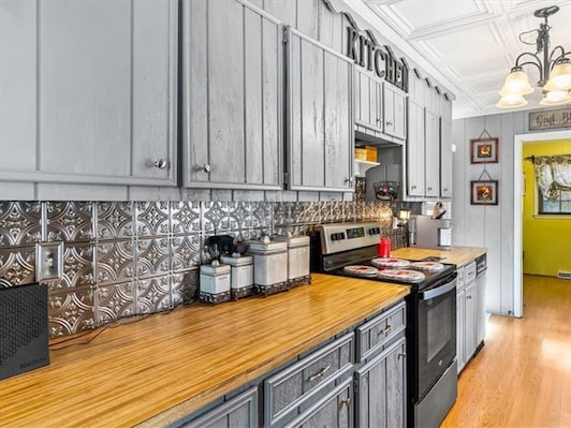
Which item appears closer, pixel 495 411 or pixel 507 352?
pixel 495 411

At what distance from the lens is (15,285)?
3.69 ft

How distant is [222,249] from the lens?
70.7 inches

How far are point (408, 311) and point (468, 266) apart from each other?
1356mm

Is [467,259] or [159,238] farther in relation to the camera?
[467,259]

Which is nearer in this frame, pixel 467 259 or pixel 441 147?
pixel 467 259

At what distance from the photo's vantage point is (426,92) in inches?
135

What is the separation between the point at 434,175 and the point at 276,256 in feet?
7.40

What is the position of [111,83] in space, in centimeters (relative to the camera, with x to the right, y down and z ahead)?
(-51, -38, 115)

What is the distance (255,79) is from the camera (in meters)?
1.63

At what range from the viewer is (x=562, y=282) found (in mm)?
6478

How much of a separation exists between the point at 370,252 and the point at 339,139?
1.03 m

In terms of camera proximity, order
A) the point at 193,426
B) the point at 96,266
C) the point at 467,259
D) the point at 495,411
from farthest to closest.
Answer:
1. the point at 467,259
2. the point at 495,411
3. the point at 96,266
4. the point at 193,426

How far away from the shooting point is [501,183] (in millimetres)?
4726

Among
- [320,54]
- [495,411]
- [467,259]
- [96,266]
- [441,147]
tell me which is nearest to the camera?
[96,266]

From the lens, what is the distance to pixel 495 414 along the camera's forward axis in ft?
8.33

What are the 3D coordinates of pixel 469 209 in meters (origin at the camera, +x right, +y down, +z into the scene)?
(2.36, -0.05, 4.97)

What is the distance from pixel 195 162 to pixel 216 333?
595 mm

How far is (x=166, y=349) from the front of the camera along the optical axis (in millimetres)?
1209

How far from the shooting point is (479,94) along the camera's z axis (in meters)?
4.16

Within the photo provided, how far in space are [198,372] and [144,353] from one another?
0.78ft

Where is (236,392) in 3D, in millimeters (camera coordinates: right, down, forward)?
(-136, 497, 1090)

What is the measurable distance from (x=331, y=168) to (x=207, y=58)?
900mm
